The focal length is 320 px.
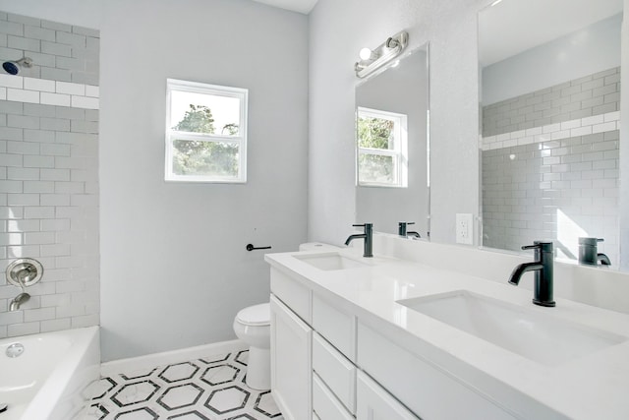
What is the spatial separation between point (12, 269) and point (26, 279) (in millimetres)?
99

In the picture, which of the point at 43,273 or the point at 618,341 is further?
the point at 43,273

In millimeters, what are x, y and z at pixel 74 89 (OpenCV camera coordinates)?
(-1580, -795, 2123)

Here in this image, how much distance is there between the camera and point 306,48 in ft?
9.21

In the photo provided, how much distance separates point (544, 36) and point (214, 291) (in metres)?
2.42

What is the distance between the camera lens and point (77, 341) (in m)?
1.95

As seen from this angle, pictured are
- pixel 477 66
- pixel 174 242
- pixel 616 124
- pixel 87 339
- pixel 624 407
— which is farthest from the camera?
pixel 174 242

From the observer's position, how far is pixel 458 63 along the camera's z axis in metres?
1.37

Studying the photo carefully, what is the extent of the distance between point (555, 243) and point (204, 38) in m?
2.56

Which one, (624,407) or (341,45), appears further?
(341,45)

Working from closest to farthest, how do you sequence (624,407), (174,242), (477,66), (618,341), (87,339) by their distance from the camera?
1. (624,407)
2. (618,341)
3. (477,66)
4. (87,339)
5. (174,242)

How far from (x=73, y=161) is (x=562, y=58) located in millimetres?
2616

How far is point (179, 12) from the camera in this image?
7.79ft

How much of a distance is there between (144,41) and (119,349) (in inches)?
85.2

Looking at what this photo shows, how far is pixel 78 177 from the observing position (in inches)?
84.1

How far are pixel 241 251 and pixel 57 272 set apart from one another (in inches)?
47.0

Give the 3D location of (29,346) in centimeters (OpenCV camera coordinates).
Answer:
(-173, 83, 197)

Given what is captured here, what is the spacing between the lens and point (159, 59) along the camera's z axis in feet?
7.59

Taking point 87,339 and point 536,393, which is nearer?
point 536,393

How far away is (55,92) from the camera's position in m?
2.08

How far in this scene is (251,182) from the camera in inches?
103

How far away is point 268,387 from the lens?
2.07 metres

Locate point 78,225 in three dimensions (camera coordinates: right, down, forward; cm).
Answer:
(-157, 10, 214)
